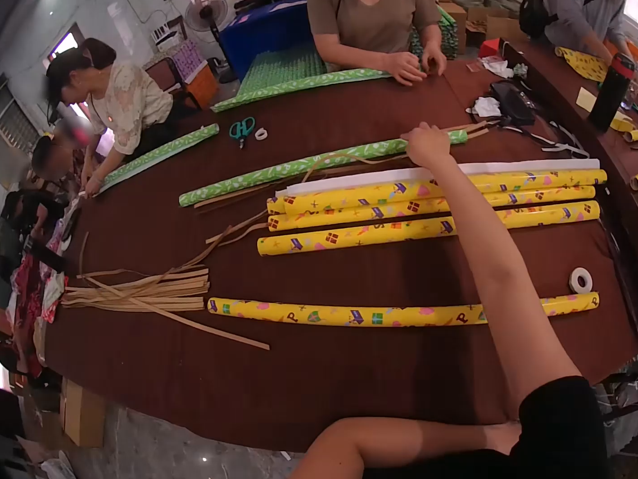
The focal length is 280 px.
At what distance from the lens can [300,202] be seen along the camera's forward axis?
19.45 inches

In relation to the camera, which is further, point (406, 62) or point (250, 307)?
point (406, 62)

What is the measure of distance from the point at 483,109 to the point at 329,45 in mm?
535

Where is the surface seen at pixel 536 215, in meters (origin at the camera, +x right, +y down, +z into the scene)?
(0.390, -0.042, 0.385)

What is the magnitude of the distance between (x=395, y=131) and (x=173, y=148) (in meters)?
0.703

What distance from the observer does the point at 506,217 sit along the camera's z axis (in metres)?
0.403

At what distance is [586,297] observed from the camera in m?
0.290

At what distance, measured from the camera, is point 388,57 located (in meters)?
0.652

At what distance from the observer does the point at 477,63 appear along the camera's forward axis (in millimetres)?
660

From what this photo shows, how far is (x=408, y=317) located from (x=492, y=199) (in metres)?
0.265

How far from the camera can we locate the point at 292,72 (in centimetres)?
153.2

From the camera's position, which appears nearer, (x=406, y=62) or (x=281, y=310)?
(x=281, y=310)

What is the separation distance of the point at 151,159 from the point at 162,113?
9.74 inches

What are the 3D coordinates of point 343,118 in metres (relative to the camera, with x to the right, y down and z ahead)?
(0.056, -0.308, 0.659)

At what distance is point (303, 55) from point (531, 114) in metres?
1.614

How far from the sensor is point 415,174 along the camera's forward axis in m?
0.457

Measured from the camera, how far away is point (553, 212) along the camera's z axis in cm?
37.7

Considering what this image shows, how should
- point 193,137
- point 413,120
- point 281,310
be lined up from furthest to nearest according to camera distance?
1. point 193,137
2. point 413,120
3. point 281,310

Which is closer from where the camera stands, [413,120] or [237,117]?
[413,120]

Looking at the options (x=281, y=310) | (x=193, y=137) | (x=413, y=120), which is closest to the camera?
(x=281, y=310)

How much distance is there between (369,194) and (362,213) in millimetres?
36

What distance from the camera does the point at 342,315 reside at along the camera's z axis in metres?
0.407

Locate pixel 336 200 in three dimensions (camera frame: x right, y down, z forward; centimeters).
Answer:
(3.0, -6.8, 48.1)
